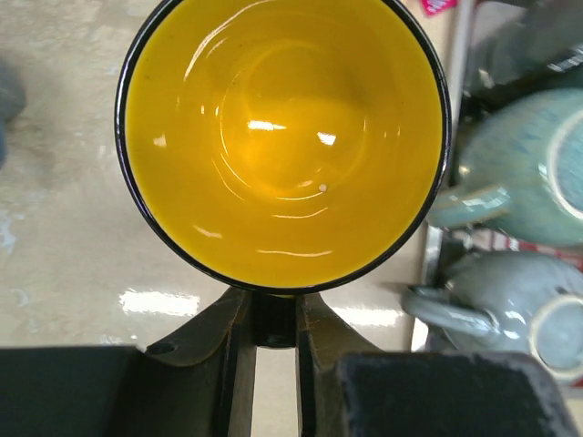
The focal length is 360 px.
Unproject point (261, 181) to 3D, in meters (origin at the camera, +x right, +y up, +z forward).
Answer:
(-0.013, 0.015, 0.132)

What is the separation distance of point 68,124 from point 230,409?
258 millimetres

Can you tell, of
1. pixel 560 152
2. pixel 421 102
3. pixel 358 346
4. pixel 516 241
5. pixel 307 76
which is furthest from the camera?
pixel 516 241

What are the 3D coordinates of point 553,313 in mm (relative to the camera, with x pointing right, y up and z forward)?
(156, -56, 214)

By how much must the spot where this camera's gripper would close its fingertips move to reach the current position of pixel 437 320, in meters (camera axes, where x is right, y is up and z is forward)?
(0.100, -0.041, 0.083)

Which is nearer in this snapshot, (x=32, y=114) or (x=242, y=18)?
(x=242, y=18)

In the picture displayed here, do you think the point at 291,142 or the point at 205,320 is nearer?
the point at 205,320

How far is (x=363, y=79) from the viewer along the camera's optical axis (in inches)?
4.50

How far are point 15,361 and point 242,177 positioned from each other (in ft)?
0.337

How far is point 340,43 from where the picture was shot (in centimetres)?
10.9

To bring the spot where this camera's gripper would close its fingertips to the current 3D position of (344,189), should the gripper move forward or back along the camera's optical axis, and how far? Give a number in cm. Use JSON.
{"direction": "back", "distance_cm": 1.9}

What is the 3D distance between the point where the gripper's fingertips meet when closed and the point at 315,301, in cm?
4.2

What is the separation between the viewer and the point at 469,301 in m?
0.237

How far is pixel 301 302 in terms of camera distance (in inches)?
4.23

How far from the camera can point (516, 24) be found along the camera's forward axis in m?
0.271

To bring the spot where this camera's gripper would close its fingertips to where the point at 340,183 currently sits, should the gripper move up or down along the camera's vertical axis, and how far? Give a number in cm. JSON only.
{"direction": "up", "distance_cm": 3.8}

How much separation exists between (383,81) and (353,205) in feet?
0.133

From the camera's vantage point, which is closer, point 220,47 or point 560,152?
point 220,47

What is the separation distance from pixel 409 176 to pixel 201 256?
2.58 inches

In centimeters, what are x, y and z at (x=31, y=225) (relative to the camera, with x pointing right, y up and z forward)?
(-19.0, -0.3, 25.0)

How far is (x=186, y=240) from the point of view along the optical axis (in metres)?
0.104

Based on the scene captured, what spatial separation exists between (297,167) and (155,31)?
0.206 feet

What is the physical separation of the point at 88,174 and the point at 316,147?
0.200 m

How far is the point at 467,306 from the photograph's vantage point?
237 millimetres

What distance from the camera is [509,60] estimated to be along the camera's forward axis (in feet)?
0.874

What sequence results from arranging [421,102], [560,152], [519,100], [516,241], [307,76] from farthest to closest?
[516,241]
[519,100]
[560,152]
[307,76]
[421,102]

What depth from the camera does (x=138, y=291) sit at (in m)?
0.264
